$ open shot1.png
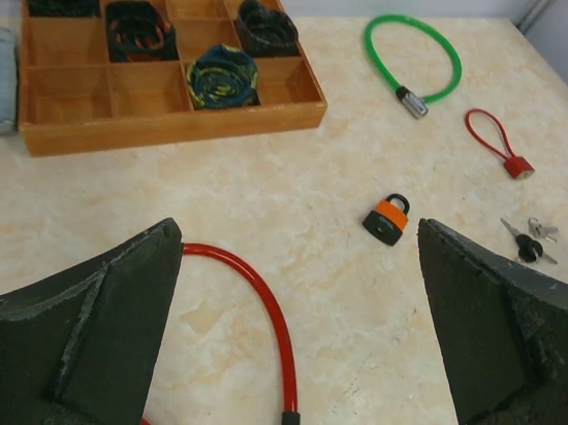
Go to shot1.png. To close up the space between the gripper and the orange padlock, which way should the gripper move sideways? Right
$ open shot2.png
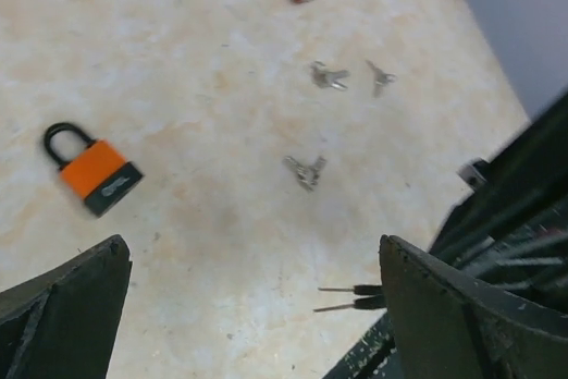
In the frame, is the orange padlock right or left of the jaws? Left
